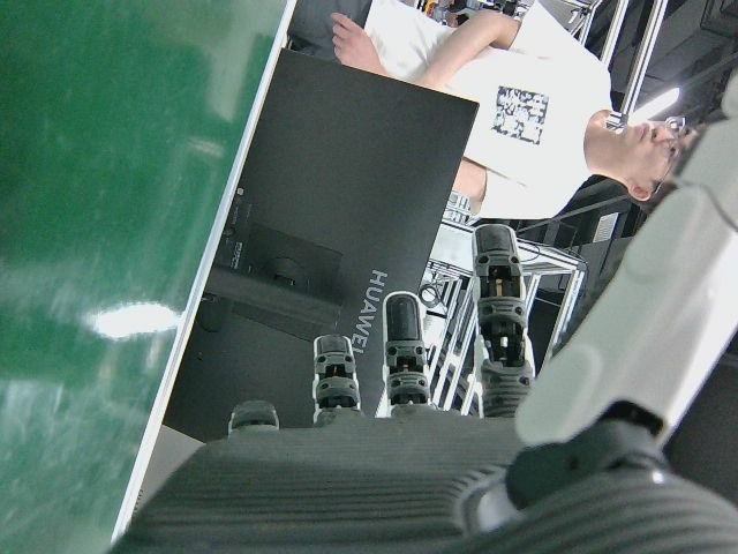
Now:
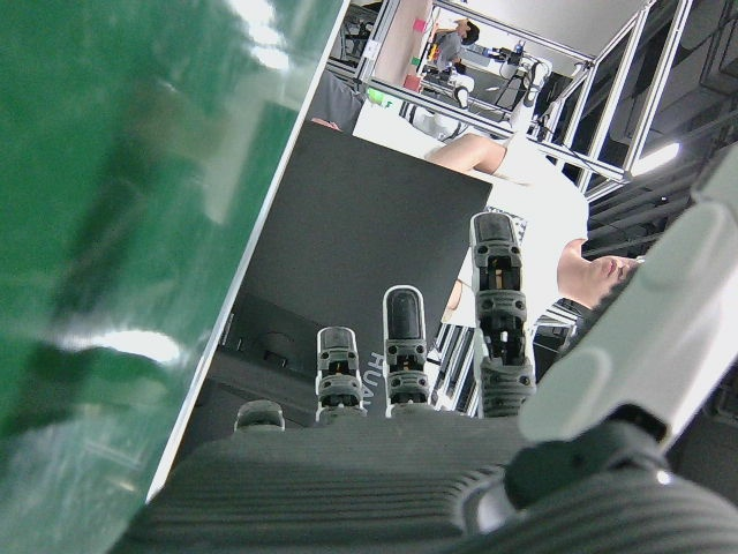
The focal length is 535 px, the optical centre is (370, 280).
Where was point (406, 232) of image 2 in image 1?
[400, 153]
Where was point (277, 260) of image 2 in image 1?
[279, 188]
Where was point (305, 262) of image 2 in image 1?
[305, 189]
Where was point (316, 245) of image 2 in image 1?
[315, 171]
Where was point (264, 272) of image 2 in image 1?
[268, 201]
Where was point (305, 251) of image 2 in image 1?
[305, 178]
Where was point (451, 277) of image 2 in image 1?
[444, 193]
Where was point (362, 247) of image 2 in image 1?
[359, 171]
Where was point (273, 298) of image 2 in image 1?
[278, 225]
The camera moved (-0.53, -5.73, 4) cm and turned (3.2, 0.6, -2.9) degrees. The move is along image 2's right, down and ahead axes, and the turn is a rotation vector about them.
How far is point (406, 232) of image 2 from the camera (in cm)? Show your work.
Match in image 1: (400, 153)
Lens distortion: small
Without the rotation = (400, 153) rotated by (-3.2, -0.6, 2.9) degrees = (400, 186)
Disparity in y = 186 - 232 = -46 px
Pixels from centre = 186 - 280 = -94 px
Depth = (focal length · move down - pixels from centre · move ahead) / disparity = (535 · (-5.73) - (-94) · 4) / (-46) = (-3065.55 - (-376)) / (-46) = -2689.55 / (-46) = 58.5 cm
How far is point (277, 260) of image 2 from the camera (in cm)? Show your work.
Match in image 1: (279, 188)
Lens distortion: small
Without the rotation = (279, 188) rotated by (-3.2, -0.6, 2.9) degrees = (278, 214)
Disparity in y = 214 - 260 = -46 px
Pixels from centre = 214 - 280 = -66 px
Depth = (focal length · move down - pixels from centre · move ahead) / disparity = (535 · (-5.73) - (-66) · 4) / (-46) = (-3065.55 - (-264)) / (-46) = -2801.55 / (-46) = 60.9 cm
